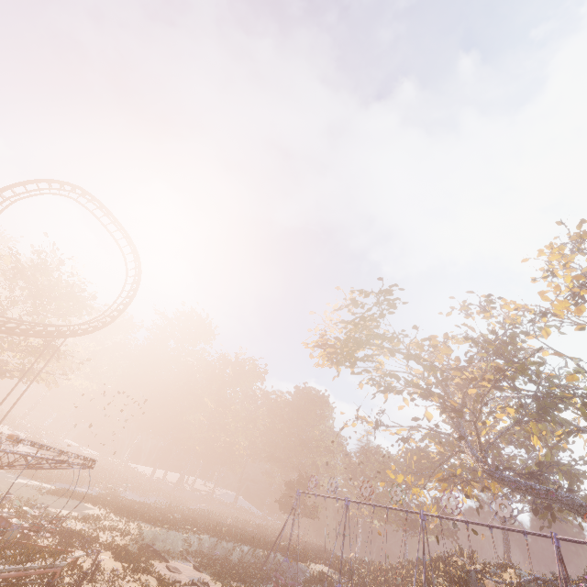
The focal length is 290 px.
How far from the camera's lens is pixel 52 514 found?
21766 mm

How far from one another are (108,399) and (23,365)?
4232 centimetres

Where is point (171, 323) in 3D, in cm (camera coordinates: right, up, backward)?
(-3263, -800, -7881)

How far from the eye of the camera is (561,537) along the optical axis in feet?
37.8

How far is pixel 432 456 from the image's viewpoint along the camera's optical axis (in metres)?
47.8

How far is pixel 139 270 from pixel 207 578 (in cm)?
2658

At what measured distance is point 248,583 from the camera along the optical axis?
803 inches

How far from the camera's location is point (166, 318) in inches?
3059

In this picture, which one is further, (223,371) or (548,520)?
(223,371)

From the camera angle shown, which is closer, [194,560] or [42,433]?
[194,560]

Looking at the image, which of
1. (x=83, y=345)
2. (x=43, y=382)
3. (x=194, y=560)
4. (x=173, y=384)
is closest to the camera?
(x=194, y=560)

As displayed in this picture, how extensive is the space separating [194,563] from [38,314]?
28759mm

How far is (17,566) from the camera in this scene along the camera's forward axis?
9.65 meters

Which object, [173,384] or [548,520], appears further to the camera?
[173,384]

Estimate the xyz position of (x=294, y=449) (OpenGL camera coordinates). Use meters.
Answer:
(0.28, -32.04, -60.12)

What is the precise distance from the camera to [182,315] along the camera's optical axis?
7762cm

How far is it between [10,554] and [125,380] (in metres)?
67.7

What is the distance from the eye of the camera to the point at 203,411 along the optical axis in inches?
2778

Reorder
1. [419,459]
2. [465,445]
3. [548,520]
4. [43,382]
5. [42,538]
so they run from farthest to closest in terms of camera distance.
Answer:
[419,459] → [43,382] → [548,520] → [465,445] → [42,538]

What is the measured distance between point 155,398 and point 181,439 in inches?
481

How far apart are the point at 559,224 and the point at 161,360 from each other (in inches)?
2920

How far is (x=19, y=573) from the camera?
9461mm

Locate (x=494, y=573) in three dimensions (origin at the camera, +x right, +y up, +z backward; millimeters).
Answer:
(14555, -20257, -21219)
